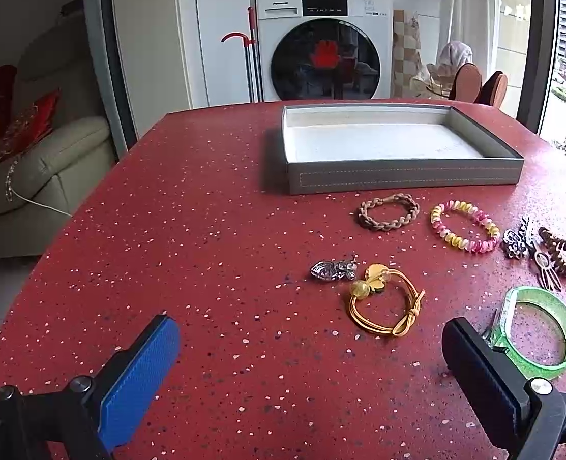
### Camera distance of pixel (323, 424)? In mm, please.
About 144 mm from the camera.

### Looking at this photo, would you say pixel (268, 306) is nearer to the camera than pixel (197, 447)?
No.

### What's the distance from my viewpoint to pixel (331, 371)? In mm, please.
Somewhere near 170 mm.

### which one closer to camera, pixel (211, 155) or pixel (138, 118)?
pixel (211, 155)

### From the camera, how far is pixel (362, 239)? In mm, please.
I'd estimate 260 mm.

